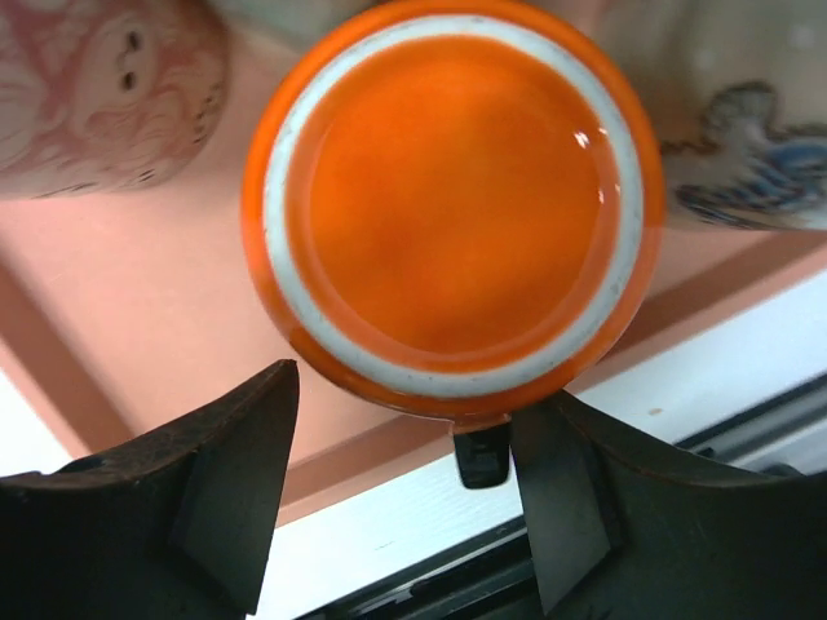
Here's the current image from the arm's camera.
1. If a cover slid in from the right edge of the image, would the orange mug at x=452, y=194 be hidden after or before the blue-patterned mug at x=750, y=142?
after
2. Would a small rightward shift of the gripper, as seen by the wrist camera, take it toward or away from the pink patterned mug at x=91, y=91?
away from
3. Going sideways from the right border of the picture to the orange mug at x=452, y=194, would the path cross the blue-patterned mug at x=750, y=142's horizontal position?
yes
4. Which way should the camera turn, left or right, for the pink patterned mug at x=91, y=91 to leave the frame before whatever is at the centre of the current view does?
right
